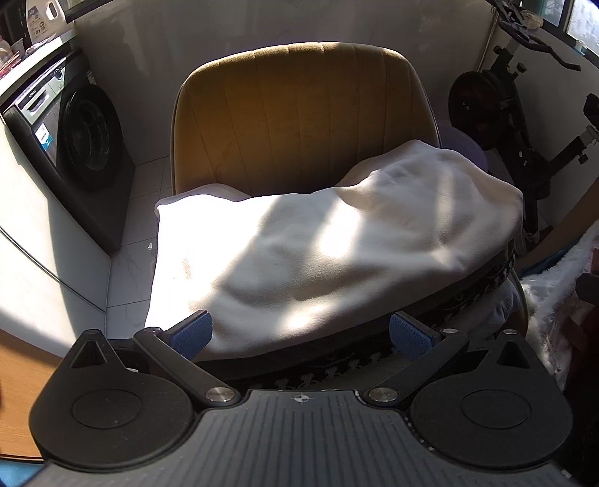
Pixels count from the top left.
- Checking: how far is the surface at (157, 274) from the surface at (73, 130)?
a) 42 in b) 90 in
- a
- Where along the depth axis is the surface at (422, 69), counting from the camera?
a) 29 in b) 52 in
- b
- Looking at this photo, what's the depth of the surface at (73, 130)?
a) 44 in b) 30 in c) 65 in
- b
- which one is more distant the surface at (432, 59) or the surface at (157, 274)
a) the surface at (157, 274) b) the surface at (432, 59)
- b
- Is the separation between the surface at (174, 302) and the camera under 3.6 in?
a) Yes b) No
- b
- Depth of the surface at (418, 329) from the viewer?
a) 4 in b) 7 in
- a
- Give me the range from the camera to the surface at (443, 272).
a) 4 in b) 6 in c) 9 in d) 13 in
- c
- I need the actual distance from the surface at (443, 272) to the surface at (174, 302), not the on-screen one.
a) 4 in b) 9 in c) 19 in
- b
